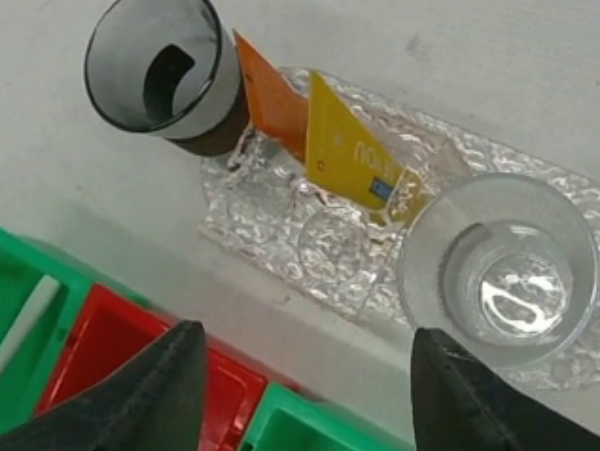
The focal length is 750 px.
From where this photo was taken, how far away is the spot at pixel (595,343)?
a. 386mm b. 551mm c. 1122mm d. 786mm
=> a
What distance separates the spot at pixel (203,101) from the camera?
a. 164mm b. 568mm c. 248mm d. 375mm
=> d
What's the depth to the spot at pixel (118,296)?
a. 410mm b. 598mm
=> a
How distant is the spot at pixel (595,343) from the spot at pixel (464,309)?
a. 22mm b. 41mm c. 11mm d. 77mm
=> d
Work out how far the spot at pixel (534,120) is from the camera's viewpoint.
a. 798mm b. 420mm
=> b
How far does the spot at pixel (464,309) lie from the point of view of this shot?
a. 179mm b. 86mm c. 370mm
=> c
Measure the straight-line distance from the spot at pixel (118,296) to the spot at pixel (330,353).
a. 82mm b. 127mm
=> b
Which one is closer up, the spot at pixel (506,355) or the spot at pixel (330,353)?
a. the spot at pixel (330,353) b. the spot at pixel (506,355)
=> b
